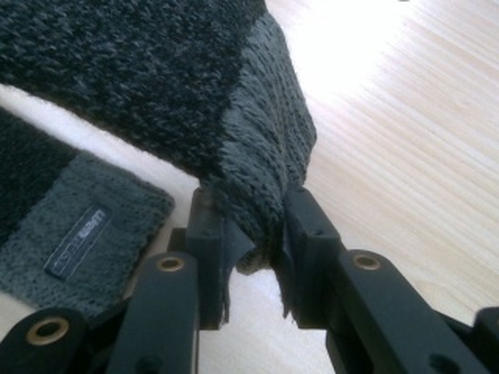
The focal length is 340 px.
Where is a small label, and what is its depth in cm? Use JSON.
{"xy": [67, 256], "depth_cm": 16.4}
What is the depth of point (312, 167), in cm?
21.9
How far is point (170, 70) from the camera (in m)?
0.077
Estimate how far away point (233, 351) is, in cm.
17.3
